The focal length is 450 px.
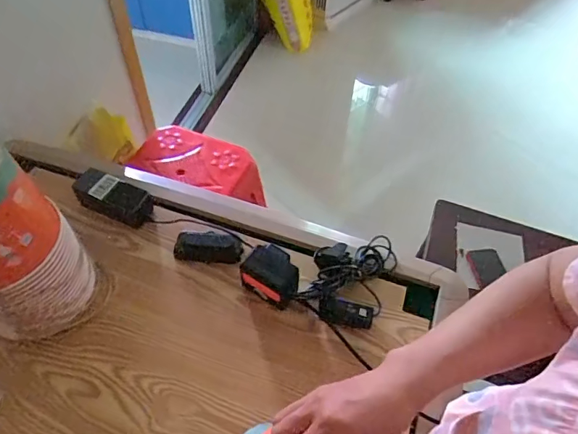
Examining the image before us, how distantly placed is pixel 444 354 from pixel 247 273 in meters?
0.311

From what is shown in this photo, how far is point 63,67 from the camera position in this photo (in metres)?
1.322

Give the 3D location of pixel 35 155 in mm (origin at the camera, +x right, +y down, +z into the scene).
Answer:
(-490, -118, 851)

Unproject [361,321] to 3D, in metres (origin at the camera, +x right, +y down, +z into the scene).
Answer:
(0.103, 0.150, 0.653)

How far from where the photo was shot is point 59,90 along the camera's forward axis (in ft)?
4.470

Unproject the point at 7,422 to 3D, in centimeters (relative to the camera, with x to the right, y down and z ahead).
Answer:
(-35.7, 26.0, 55.6)

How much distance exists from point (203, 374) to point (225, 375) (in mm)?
31

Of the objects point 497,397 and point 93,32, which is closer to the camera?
point 497,397

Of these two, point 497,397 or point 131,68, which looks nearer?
point 497,397

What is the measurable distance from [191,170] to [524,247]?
0.814 meters

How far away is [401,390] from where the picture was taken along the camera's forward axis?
1.245 ft

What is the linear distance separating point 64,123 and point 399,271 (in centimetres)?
119.6

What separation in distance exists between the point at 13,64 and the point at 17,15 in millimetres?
145

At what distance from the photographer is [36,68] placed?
131.4 centimetres

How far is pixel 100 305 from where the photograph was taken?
0.668m

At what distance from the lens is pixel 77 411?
22.56 inches

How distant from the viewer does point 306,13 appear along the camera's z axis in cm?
208.5

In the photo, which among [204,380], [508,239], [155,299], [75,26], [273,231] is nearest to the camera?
[204,380]

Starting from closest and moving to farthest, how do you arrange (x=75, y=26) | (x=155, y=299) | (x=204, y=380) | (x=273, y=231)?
(x=204, y=380) → (x=155, y=299) → (x=273, y=231) → (x=75, y=26)

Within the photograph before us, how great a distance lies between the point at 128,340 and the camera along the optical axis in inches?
25.03

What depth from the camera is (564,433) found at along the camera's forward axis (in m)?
0.286

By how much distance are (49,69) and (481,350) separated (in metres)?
1.383

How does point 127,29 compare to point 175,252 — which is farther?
point 127,29
